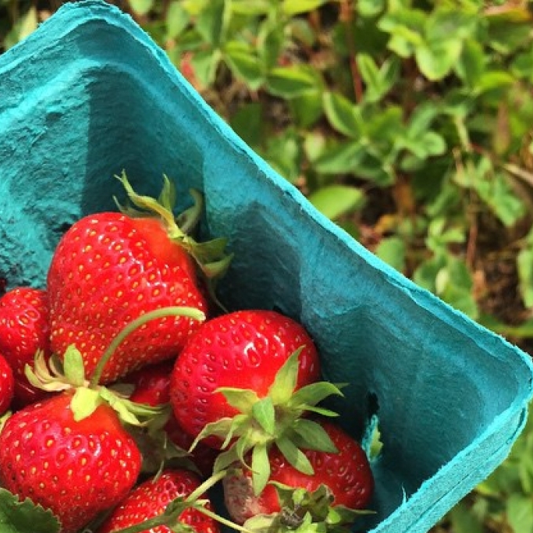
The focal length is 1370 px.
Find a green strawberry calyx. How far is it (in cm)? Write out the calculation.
Position in the image: (91, 385)
Endpoints: (46, 392), (204, 318)
Size in the image = √((204 − 46)² + (392 − 318)²) = 174 px
Actual size ≈ 3.9 cm
Distance from the camera = focal length × actual size / size in the image = 1370 × 3.9 / 174 = 30.7 cm
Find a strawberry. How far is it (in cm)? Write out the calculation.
Position in the image: (126, 283)
Endpoints: (81, 353), (196, 198)
Size in the image = √((196 − 81)² + (353 − 198)²) = 193 px
Actual size ≈ 4.3 cm
Distance from the camera = focal length × actual size / size in the image = 1370 × 4.3 / 193 = 30.5 cm
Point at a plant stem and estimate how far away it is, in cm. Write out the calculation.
Position in the image: (136, 327)
Endpoints: (90, 378), (196, 307)
Size in the image = √((196 − 90)² + (378 − 307)²) = 128 px
Actual size ≈ 2.7 cm
Distance from the camera = focal length × actual size / size in the image = 1370 × 2.7 / 128 = 28.9 cm
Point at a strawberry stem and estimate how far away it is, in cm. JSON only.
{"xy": [156, 520], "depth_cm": 29.1}
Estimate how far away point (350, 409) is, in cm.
33.3
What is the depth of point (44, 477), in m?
0.295
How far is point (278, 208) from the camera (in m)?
0.301
